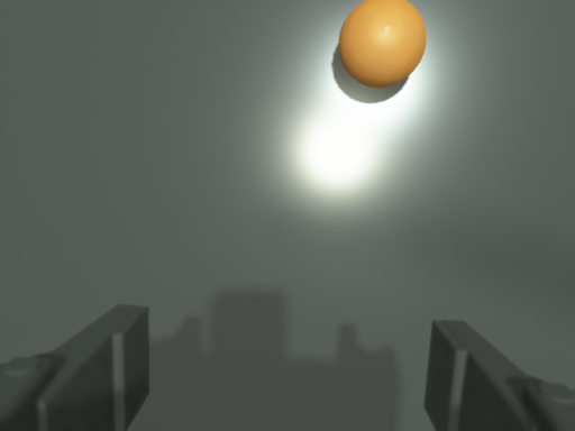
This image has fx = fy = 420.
the ball near <382, 42> distance to camera:
17.9cm.
the surface at <147, 188> distance to camera:
23.5cm.
distance from camera to the surface at <198, 102>:
22.8cm.
the surface at <127, 292> distance from viewpoint:
24.2cm.
the surface at <343, 173> camera range:
22.5cm.
